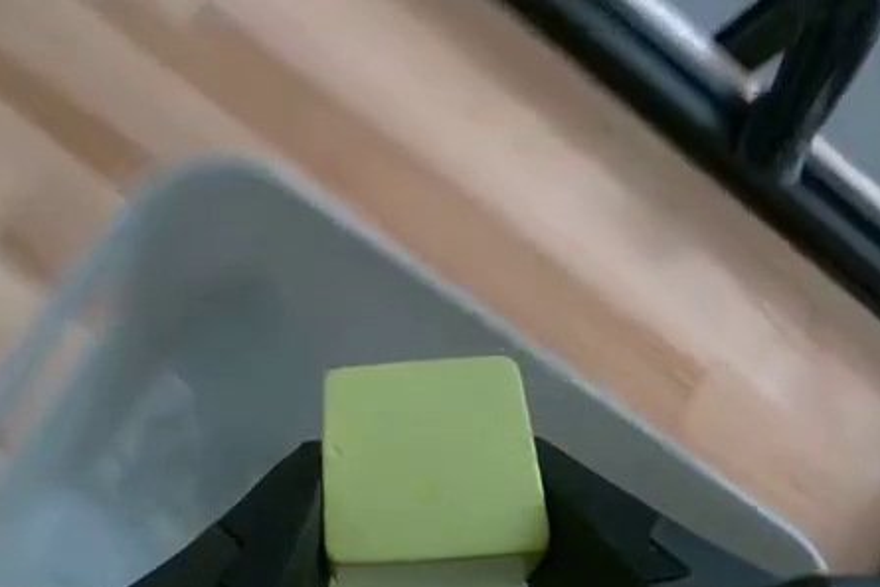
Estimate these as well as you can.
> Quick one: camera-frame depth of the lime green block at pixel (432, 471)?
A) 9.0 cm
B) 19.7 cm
A
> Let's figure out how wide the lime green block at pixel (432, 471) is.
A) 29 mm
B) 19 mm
A
